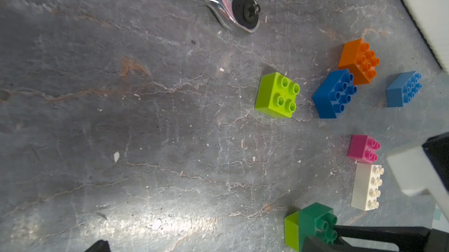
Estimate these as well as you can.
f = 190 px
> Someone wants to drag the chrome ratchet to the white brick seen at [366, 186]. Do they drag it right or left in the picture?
right
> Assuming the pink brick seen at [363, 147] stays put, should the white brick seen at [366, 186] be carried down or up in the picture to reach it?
up
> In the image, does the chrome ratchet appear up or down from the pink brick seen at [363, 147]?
up
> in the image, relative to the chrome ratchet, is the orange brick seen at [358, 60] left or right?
right
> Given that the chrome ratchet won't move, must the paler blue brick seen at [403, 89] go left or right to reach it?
left
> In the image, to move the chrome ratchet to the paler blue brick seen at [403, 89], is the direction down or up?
down
